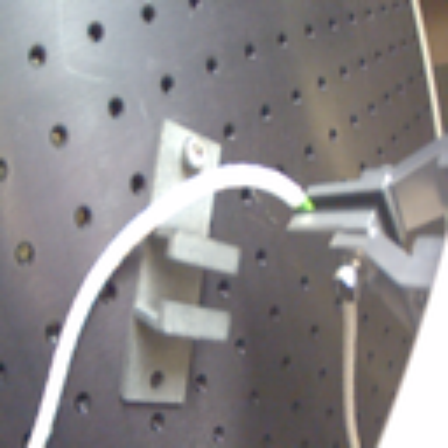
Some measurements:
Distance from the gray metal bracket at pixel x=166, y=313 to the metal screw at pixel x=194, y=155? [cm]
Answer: 5.2
